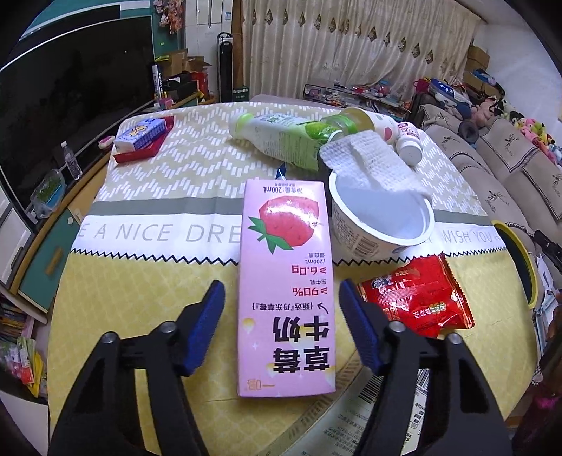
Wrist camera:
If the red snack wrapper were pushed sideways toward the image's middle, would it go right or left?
left

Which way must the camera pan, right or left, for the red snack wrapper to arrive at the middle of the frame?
right

